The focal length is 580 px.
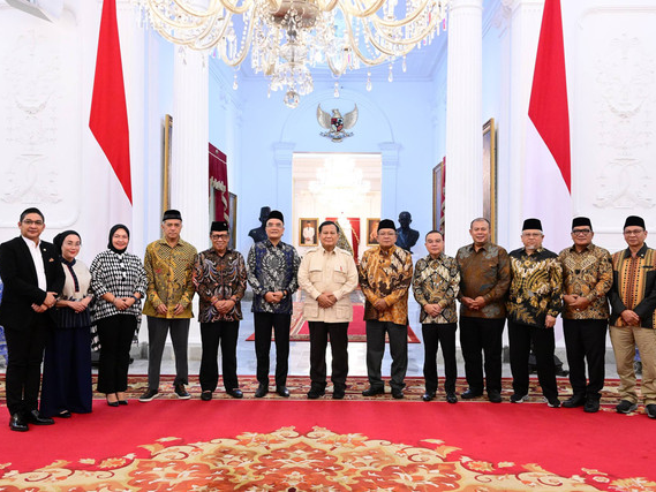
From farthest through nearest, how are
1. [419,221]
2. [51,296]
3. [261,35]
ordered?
[419,221]
[261,35]
[51,296]

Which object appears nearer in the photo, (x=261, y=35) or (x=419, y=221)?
(x=261, y=35)

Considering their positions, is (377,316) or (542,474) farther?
(377,316)

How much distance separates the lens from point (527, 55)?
5.89m

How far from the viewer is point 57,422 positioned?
12.4 ft

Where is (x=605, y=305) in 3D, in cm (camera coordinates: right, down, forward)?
(205, 44, 428)

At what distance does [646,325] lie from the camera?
161 inches

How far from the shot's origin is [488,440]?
3.46 m

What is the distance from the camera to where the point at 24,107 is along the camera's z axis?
19.6 feet

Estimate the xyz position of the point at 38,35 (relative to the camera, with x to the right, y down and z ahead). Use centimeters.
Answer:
(-300, -219, 600)

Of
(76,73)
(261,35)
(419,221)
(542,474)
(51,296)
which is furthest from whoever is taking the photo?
(419,221)

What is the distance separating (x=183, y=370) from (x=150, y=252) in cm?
95

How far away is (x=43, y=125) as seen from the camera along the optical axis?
5989mm

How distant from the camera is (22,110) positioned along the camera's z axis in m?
5.98

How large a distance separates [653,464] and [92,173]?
5280 mm

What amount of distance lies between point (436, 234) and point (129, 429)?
261cm

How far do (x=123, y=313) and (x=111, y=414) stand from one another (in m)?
0.71

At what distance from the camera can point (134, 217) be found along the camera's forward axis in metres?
5.96

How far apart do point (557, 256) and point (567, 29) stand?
2.84m

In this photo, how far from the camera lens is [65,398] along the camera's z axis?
3.90m

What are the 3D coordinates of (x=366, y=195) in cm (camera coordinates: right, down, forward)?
(114, -152, 1740)

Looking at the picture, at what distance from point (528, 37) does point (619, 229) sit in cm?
217

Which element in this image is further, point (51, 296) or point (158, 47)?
point (158, 47)
